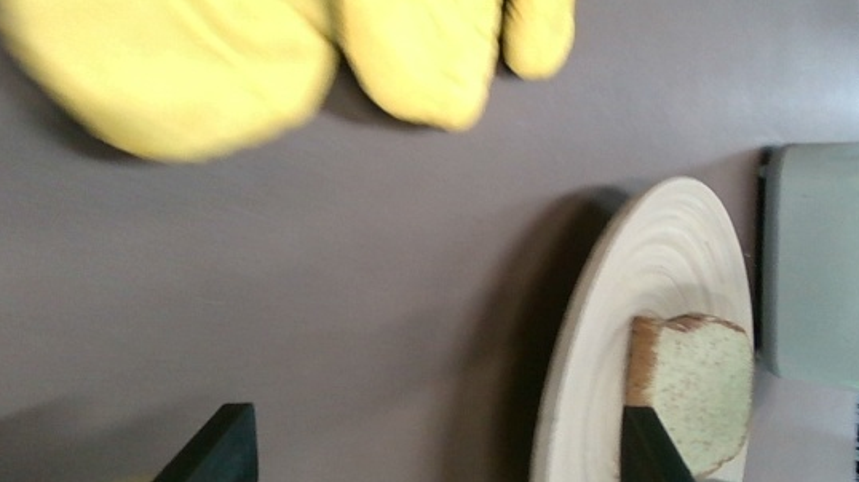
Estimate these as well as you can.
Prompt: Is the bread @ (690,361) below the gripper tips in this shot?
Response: no

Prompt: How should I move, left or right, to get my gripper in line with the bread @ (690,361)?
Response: right

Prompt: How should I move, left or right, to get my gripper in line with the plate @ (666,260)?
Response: right

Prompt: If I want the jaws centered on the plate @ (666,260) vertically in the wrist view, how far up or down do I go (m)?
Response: 0.011 up

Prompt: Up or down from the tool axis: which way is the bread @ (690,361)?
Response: down

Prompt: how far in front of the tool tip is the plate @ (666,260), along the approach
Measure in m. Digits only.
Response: 0.215

